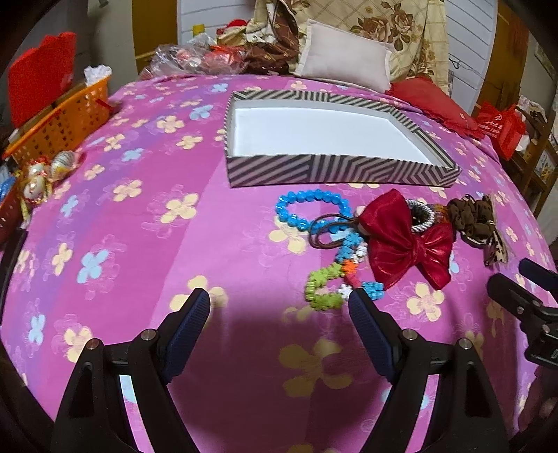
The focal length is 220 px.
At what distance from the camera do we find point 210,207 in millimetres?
192

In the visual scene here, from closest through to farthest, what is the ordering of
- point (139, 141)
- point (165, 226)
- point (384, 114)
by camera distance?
point (165, 226) < point (139, 141) < point (384, 114)

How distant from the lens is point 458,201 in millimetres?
191

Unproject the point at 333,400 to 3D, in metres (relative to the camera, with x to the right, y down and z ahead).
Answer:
(0.034, 0.105, 0.102)

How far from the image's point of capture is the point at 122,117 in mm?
354

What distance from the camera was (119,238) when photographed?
0.16 m

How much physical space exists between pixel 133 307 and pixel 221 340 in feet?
0.25

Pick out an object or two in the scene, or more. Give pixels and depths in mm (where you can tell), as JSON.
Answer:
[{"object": "striped box", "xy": [335, 170], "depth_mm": 205}, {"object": "pink flowered bedspread", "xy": [140, 216], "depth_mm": 181}, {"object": "blue bead bracelet", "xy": [307, 207]}, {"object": "orange basket", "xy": [63, 120]}]

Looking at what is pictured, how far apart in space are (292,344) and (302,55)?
0.98 metres

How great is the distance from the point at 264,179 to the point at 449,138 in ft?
1.91

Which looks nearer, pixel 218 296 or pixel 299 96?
pixel 218 296

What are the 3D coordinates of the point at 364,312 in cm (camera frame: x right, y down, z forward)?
(4.1, 3.7, 9.2)

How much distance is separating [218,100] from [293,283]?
412mm

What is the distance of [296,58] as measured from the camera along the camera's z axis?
2.194ft

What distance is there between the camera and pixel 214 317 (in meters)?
0.13

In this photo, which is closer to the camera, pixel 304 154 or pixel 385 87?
pixel 304 154

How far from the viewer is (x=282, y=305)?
0.466 ft

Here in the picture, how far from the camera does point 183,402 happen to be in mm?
94
